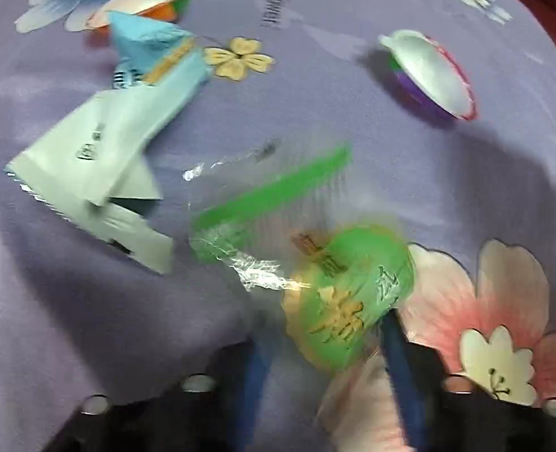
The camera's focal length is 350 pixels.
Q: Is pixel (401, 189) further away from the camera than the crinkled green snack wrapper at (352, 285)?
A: yes
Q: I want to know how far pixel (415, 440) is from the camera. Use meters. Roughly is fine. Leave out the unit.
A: 0.06
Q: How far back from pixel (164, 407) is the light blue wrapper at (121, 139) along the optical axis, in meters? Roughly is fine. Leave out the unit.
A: 0.04
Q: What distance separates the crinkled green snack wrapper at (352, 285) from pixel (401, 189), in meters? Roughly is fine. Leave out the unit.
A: 0.08
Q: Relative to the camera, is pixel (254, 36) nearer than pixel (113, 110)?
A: no
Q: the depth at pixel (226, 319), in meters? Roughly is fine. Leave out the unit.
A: 0.13
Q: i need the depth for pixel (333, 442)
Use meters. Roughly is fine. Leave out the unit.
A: 0.11
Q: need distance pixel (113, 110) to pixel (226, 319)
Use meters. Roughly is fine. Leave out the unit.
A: 0.09
